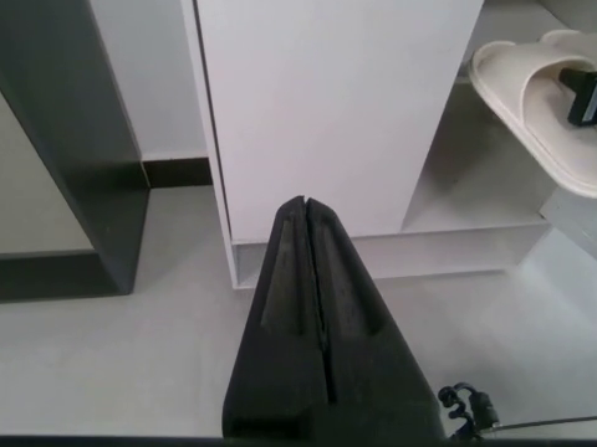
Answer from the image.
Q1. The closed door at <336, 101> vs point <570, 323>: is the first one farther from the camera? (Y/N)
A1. N.

